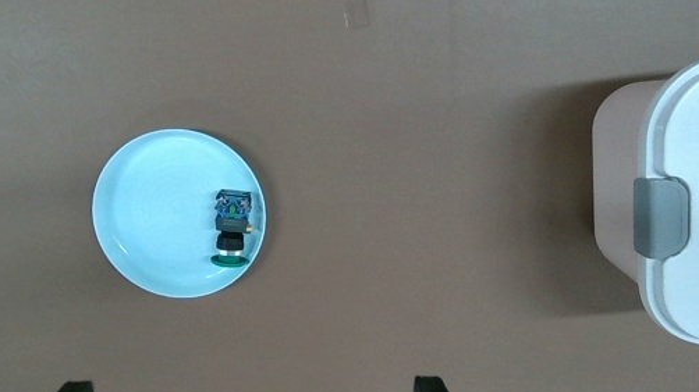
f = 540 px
The width of the light blue plate seen at 158,185 is 185 millimetres.
